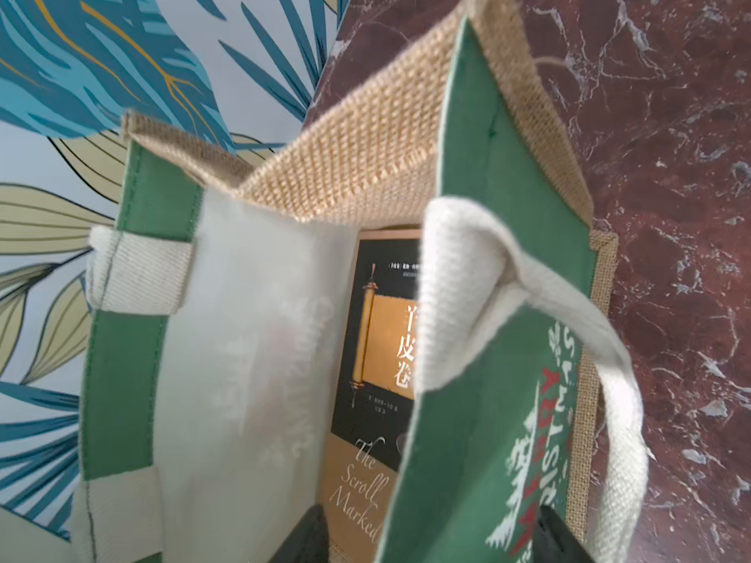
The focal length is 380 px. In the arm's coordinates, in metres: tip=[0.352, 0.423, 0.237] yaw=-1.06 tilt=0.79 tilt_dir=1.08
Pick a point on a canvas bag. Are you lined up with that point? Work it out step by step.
Canvas bag: pixel (220, 266)
Going straight down, the gripper lands at: (428, 524)
Error right in the picture: about -0.124 m
Error up in the picture: about 0.083 m
Picture right, in the arm's axes = (cos(yaw), sin(yaw)) = (cos(-1.06), sin(-1.06)) = (0.489, -0.872)
Picture up, in the arm's axes = (-sin(yaw), cos(yaw)) = (0.872, 0.489)
Move = error right * picture right + error up * picture up = -0.124 * (0.489, -0.872) + 0.083 * (0.872, 0.489) = (0.012, 0.149) m
Goal = tip + move = (0.352, 0.423) + (0.012, 0.149) = (0.364, 0.572) m
Distance to move = sqrt(0.012^2 + 0.149^2) = 0.149 m
Lined up (within 0.02 m)? 0.149 >= 0.02, so no
